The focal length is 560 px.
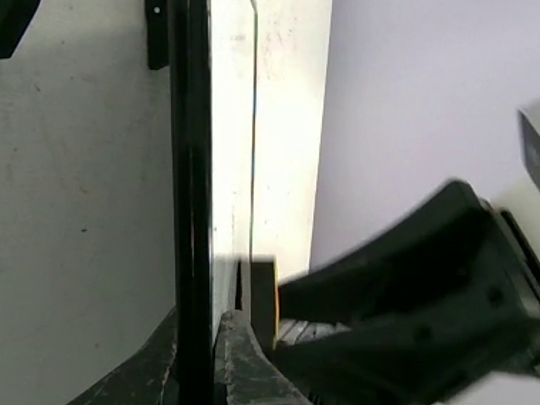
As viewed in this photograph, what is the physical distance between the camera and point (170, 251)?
373 millimetres

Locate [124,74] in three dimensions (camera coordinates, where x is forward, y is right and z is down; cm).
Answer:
(30.1, -7.8, -6.8)

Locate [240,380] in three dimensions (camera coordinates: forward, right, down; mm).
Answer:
(92, -5, 30)

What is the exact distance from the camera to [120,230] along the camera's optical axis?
1.011 ft

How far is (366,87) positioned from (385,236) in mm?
569

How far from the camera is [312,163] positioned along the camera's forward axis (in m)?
0.762

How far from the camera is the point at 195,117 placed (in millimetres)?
82

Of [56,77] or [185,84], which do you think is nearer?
[185,84]

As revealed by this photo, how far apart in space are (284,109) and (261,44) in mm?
100

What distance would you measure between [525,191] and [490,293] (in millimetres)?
56

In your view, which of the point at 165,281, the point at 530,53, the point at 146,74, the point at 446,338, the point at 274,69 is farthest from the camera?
the point at 530,53

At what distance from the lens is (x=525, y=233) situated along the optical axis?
0.844ft

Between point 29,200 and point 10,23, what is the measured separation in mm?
84

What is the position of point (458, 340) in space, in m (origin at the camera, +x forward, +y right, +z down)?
(0.235, 0.078, 0.058)

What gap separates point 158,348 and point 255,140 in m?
0.424

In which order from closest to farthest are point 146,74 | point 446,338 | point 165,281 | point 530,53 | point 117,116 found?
point 446,338
point 117,116
point 146,74
point 165,281
point 530,53

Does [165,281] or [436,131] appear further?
[436,131]

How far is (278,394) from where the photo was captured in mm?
85

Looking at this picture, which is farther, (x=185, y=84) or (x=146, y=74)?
(x=146, y=74)

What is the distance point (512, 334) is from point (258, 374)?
17.0cm

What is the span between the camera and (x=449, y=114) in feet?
2.600

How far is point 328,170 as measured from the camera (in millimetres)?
839

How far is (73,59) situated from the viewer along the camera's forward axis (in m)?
0.257
